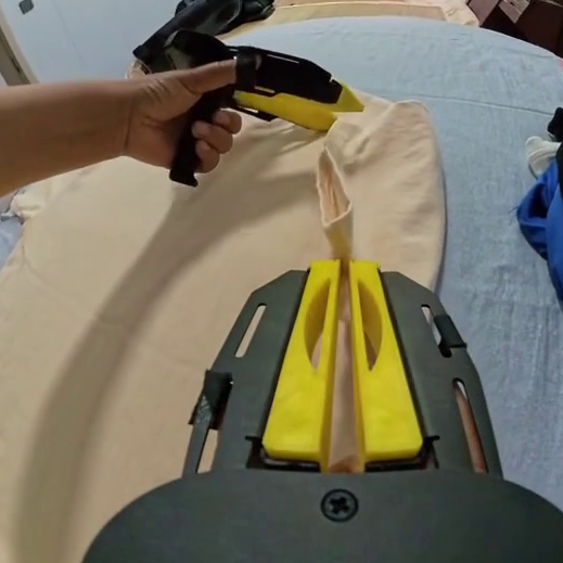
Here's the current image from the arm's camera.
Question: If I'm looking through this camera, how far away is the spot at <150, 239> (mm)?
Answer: 299 millimetres

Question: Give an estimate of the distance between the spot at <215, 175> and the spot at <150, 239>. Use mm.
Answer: 97 millimetres

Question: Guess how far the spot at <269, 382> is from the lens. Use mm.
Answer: 75 millimetres

